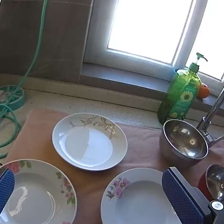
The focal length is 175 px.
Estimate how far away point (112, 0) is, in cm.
51.3
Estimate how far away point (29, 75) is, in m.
0.603
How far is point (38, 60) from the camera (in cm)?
56.2
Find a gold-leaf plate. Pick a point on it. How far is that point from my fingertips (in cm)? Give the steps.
Where the fingertips would meet: at (88, 162), depth ~ 13.1 cm
Gold-leaf plate: at (89, 140), depth ~ 44.0 cm
Ahead = object depth - fingertip depth = 44.0 - 13.1 = 30.9 cm
Right of the fingertips ~ 0.2 cm
Down from the fingertips ~ 2.5 cm
Total distance = sqrt(ahead**2 + right**2 + down**2) = sqrt(30.9**2 + 0.2**2 + 2.5**2) = 31.0 cm
